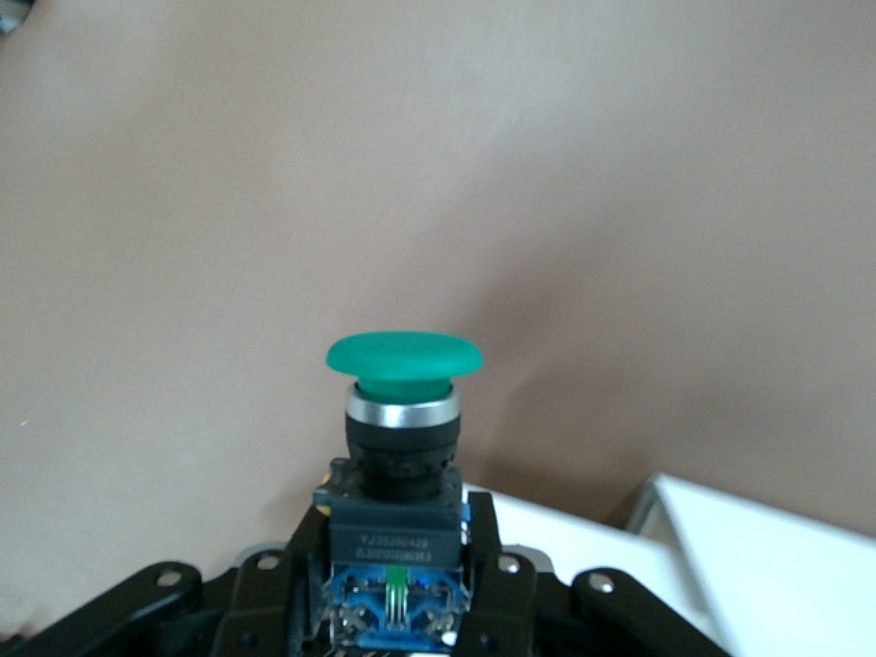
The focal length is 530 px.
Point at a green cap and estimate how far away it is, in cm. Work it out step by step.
Location: (400, 366)
Edge pixels: (331, 367), (479, 367)
Span in pixels = 479 − 331 = 148 px
Real span ≈ 3.9 cm
Distance = focal length × real span ÷ span in pixels = 530 × 3.9 ÷ 148 = 14.0 cm
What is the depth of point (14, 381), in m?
0.47
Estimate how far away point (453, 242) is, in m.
0.38
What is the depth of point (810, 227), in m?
0.35
